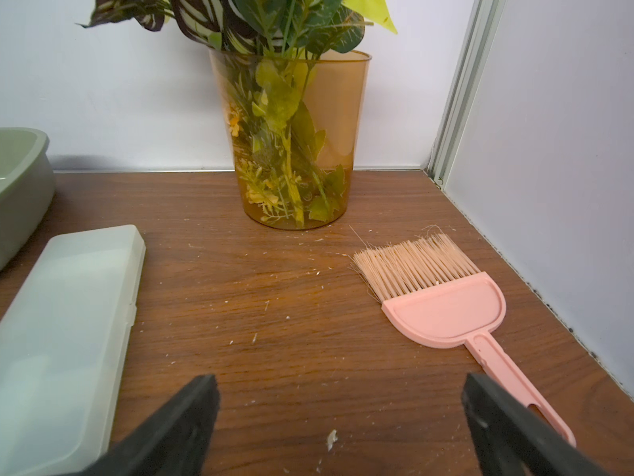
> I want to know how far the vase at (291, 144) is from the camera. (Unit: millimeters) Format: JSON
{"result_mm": 274}
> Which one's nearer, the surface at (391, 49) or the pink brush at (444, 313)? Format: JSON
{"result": "pink brush at (444, 313)"}
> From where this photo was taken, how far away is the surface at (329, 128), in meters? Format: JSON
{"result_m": 0.270}
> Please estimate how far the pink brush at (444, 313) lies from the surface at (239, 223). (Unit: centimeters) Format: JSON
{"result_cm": 24.8}
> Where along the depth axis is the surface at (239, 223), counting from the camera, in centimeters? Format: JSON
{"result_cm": 34.0}
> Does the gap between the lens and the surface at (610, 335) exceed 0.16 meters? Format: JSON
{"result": true}
